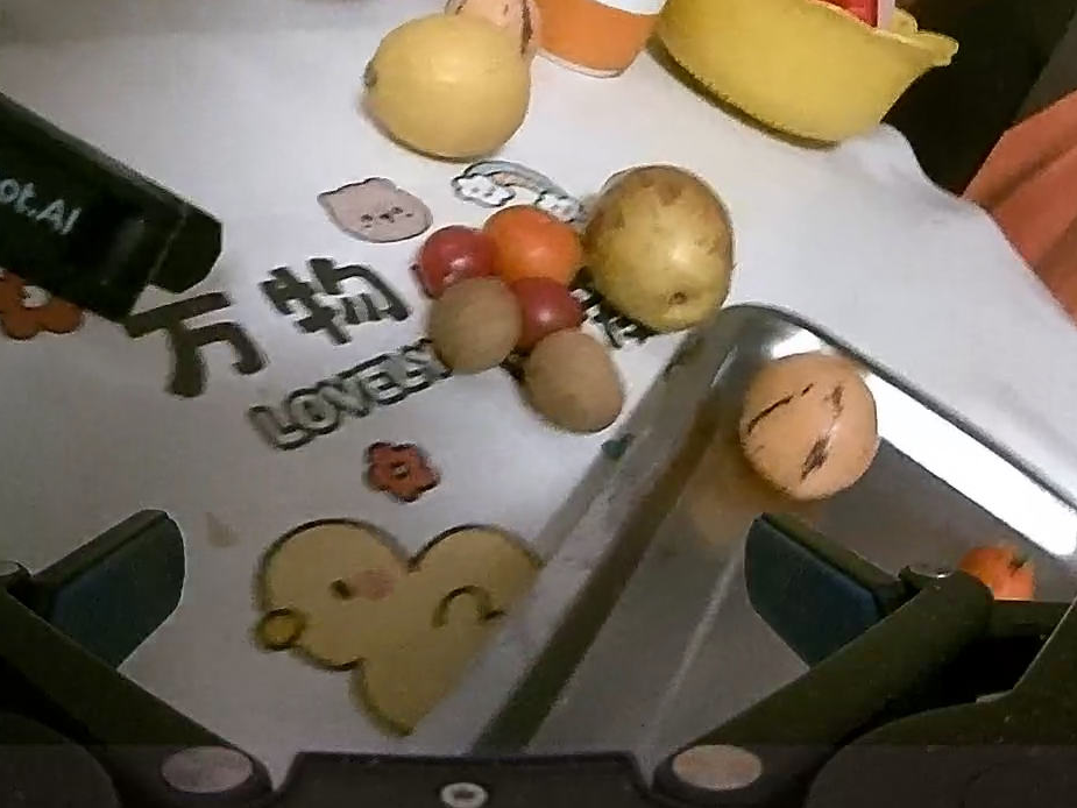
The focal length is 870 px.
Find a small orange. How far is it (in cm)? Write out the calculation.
Location: (535, 245)
Endpoints: (492, 242), (581, 247)
Size in the image = √((581 − 492)² + (247 − 242)²) = 89 px
Actual size ≈ 2.9 cm
Distance = focal length × actual size ÷ size in the image = 870 × 2.9 ÷ 89 = 28.3 cm
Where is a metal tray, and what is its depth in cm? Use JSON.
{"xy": [638, 644], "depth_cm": 19.5}
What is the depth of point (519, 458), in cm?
22.9
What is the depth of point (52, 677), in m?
0.07
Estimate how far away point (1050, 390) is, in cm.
39.9
